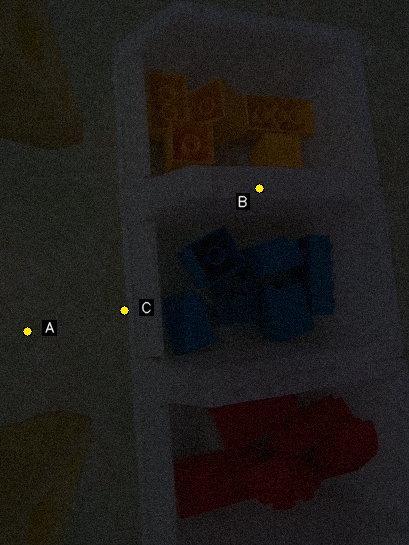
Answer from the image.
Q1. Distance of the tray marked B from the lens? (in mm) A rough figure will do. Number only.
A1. 219

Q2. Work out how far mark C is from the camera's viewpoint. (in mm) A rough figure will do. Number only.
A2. 265

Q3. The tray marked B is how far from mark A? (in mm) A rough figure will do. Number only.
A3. 189

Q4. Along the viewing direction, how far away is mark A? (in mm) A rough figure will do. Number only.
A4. 245

